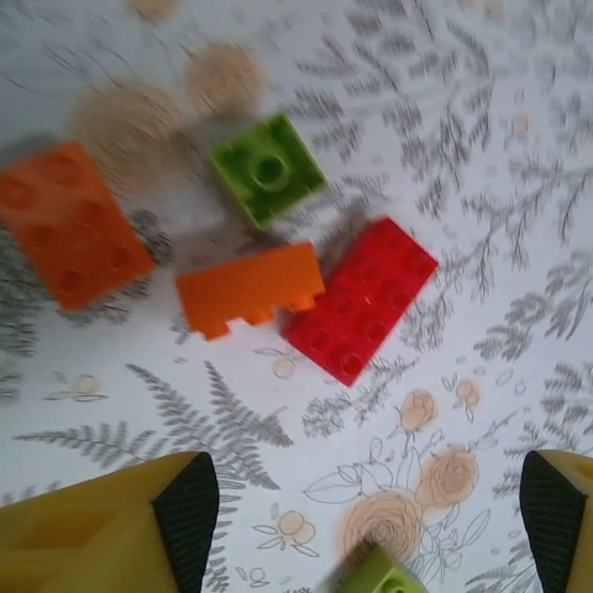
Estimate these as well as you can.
Which sits closer to the frame's right border: the orange brick @ (53, 200) or the red lego @ (386, 268)?

the red lego

If a box is put right beside the small green brick @ (267, 167) on its left-hand side in the picture, is it horizontally closer to the orange brick @ (53, 200) than the small green brick @ (267, 167) is?

yes

If a push sent the red lego @ (386, 268) sliding toward the small green brick @ (267, 167), which direction would it head from the camera's viewpoint, right or left?

left

